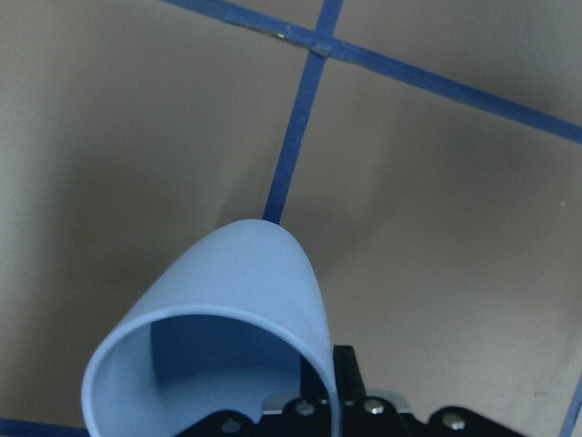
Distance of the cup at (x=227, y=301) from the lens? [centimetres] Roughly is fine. From the lens, the cup at (x=227, y=301) is about 12 cm away.
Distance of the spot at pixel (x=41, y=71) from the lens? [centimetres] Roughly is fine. From the lens, the spot at pixel (x=41, y=71) is about 20 cm away.
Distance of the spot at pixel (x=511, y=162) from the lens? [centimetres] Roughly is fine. From the lens, the spot at pixel (x=511, y=162) is about 25 cm away.
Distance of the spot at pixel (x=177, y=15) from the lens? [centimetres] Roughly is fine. From the lens, the spot at pixel (x=177, y=15) is about 21 cm away.
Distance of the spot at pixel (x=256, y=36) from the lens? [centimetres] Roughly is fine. From the lens, the spot at pixel (x=256, y=36) is about 22 cm away.
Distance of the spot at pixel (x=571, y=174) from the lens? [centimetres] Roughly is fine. From the lens, the spot at pixel (x=571, y=174) is about 26 cm away.
